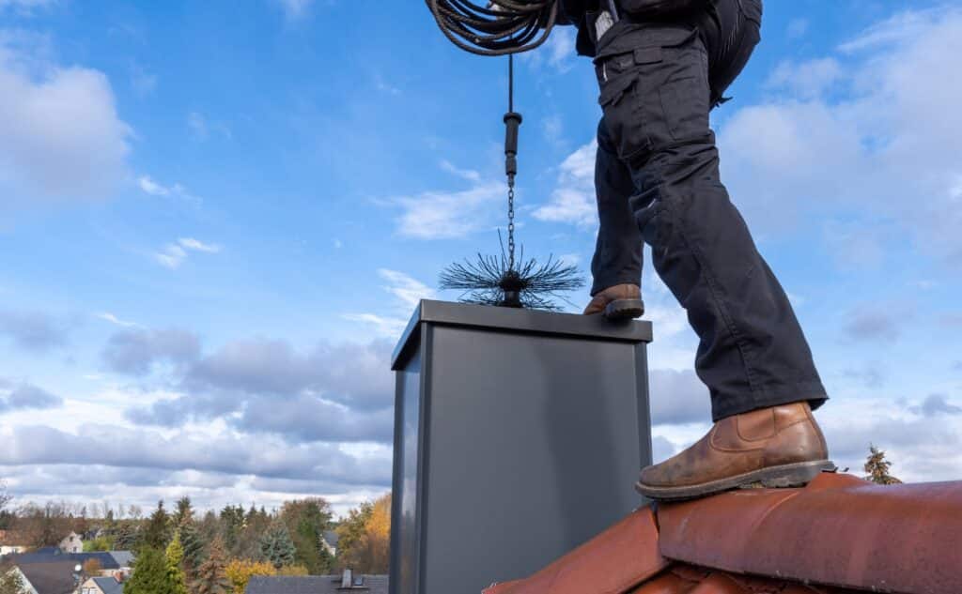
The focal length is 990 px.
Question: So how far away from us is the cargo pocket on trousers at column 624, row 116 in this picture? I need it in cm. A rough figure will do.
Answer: 173 centimetres

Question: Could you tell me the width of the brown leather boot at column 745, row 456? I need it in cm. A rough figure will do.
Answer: 11 centimetres

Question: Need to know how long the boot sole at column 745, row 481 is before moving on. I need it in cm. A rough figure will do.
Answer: 30 centimetres

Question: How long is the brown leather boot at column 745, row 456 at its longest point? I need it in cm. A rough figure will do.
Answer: 29 centimetres

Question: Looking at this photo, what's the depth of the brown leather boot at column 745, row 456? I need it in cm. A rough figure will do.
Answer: 148 centimetres

